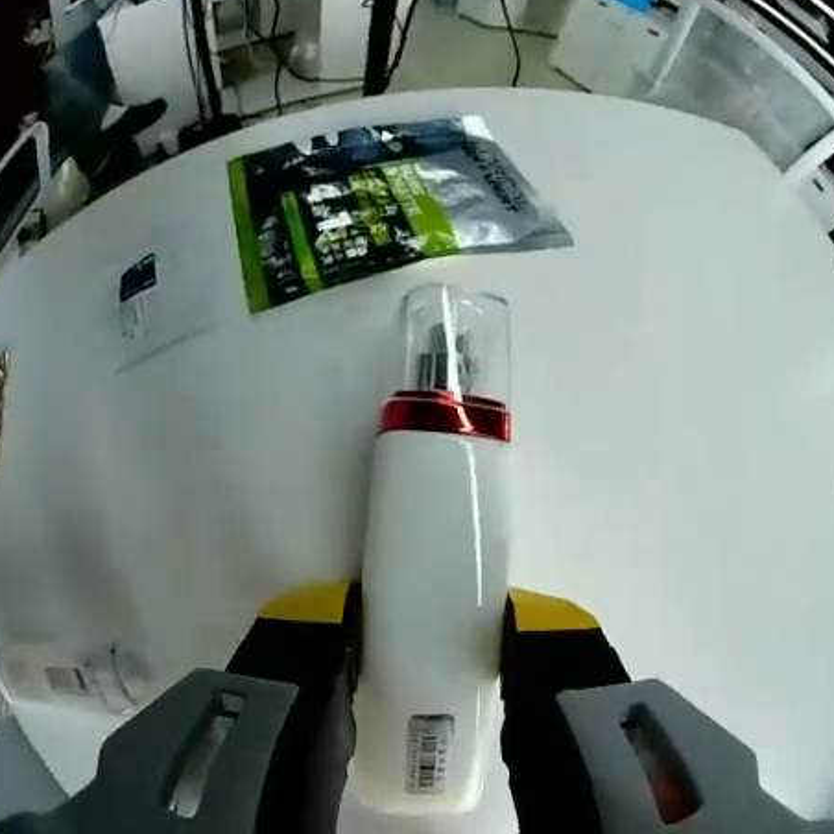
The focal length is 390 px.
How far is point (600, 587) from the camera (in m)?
0.132
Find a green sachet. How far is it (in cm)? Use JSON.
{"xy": [384, 207], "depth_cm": 16.7}
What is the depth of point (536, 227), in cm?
18.0
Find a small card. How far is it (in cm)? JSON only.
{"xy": [141, 292], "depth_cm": 13.7}
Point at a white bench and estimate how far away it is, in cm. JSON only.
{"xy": [698, 428], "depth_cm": 16.3}
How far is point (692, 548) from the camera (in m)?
0.144
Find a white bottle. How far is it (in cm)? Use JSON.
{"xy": [432, 631], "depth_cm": 8.5}
